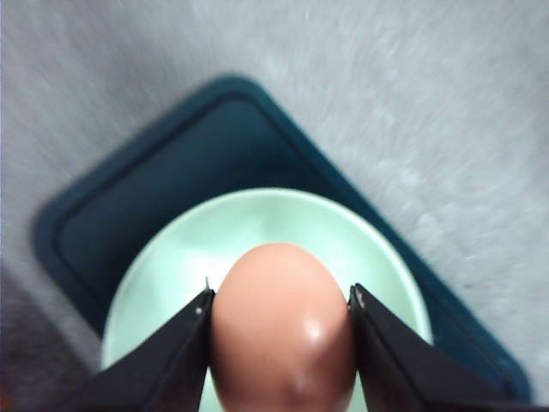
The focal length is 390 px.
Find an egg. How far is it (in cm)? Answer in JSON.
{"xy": [283, 347], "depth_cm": 10.0}
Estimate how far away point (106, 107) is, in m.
0.245
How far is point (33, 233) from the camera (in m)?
0.225
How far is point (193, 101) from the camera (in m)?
0.244
